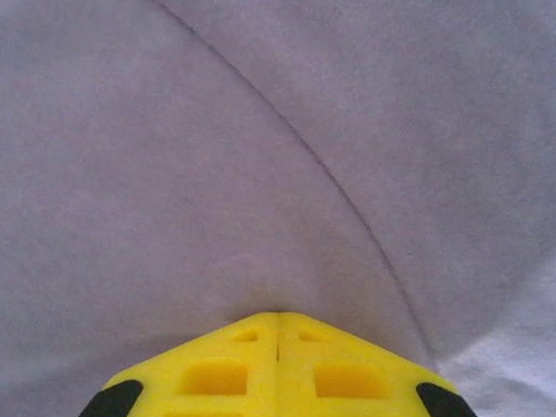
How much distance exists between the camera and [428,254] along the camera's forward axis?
9.7 centimetres

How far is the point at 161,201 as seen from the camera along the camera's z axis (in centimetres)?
8.9

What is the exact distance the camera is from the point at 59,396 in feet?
0.302

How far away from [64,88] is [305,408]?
0.074 m

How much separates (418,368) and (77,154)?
7.5 centimetres

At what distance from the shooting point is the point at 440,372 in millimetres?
102

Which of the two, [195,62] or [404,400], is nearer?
[404,400]

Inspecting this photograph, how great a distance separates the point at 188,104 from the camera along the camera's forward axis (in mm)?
87

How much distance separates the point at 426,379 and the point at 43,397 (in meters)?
0.079

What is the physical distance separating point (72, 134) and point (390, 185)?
2.65 inches

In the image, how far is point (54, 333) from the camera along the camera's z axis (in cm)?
9.0

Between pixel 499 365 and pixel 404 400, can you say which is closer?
pixel 404 400

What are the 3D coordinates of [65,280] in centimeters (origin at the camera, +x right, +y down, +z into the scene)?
(-4.5, 1.5, 8.9)

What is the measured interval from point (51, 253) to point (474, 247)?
0.093m

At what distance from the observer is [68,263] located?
0.291ft

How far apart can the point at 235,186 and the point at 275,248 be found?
0.052 feet

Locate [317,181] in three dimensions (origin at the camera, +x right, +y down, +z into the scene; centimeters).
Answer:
(0.9, -0.6, 9.2)

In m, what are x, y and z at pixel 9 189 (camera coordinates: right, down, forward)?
(-0.054, -0.004, 0.085)

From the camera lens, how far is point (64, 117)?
0.279 ft

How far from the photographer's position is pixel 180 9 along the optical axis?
0.085 m
